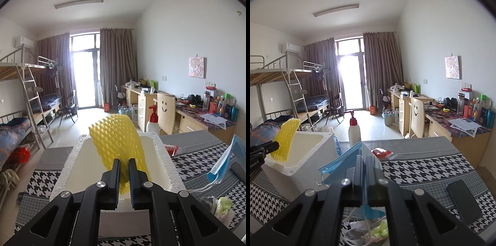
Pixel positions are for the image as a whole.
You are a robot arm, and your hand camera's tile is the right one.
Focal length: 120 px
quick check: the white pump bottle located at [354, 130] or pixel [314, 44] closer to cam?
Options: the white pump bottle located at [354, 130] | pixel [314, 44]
the white pump bottle located at [354, 130]
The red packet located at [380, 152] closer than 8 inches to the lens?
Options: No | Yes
No
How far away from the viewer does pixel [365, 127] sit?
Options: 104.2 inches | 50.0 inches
104.2 inches
